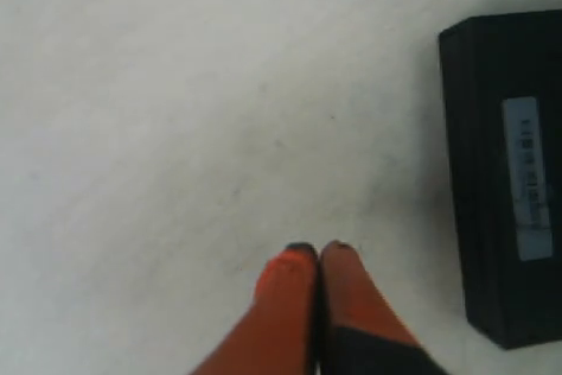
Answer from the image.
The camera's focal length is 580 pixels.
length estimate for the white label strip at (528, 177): 0.039 m
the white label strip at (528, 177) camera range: 0.141 m
